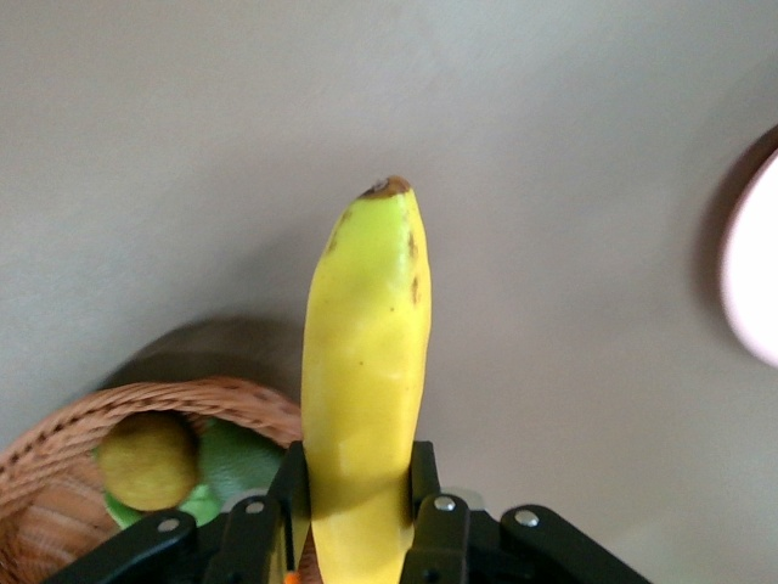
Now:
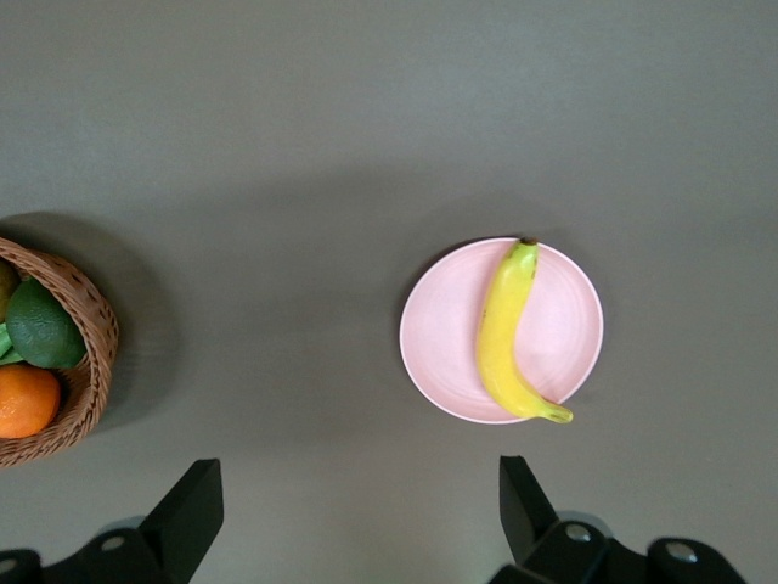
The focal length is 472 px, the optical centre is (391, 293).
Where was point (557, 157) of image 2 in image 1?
out of view
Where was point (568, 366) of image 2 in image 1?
out of view
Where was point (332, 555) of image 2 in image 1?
out of view
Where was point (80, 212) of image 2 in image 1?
[227, 306]
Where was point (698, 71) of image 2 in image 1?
out of view
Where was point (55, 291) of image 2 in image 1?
[263, 426]
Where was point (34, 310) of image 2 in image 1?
[244, 463]
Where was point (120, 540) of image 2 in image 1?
on the gripper
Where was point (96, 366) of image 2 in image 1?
hidden
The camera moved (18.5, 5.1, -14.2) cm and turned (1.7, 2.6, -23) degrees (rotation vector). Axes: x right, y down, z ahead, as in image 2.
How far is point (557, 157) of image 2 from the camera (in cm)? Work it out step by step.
Match in image 1: out of view, so can't triangulate
Estimated depth ≈ 43.1 cm
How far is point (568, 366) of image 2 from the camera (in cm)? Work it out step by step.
Match in image 1: out of view, so can't triangulate
Estimated depth ≈ 48.3 cm
